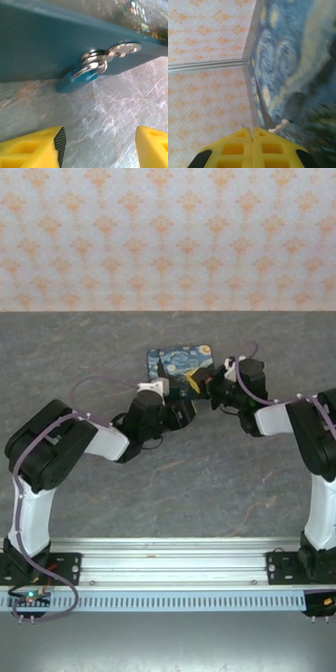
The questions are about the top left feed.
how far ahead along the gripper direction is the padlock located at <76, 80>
approx. 1.7 centimeters

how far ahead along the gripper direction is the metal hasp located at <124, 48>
approx. 0.6 centimeters

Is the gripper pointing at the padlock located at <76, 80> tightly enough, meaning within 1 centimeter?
no

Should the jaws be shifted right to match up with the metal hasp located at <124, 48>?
yes

